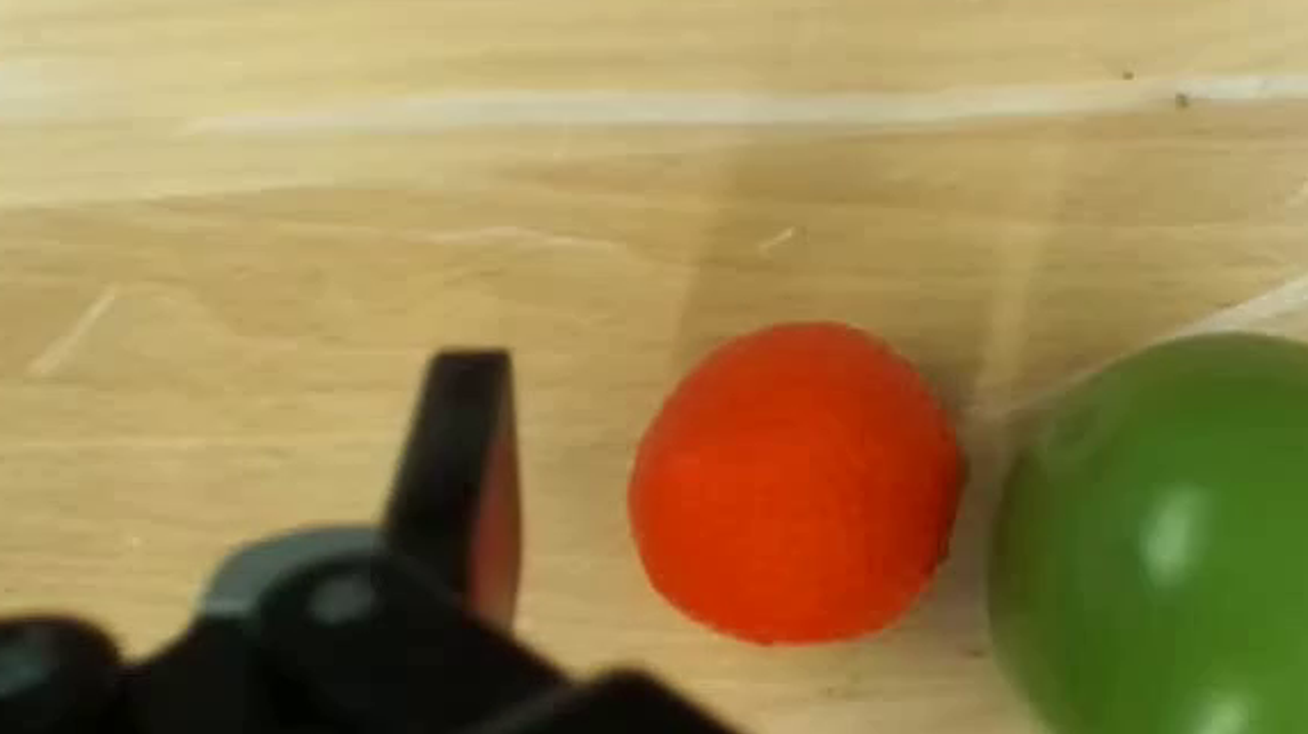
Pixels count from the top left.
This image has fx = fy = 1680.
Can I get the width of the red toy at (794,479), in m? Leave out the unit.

0.044

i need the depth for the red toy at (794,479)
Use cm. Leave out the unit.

21.0

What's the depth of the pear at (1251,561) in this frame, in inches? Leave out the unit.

7.7

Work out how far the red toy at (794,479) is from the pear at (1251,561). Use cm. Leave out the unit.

5.6

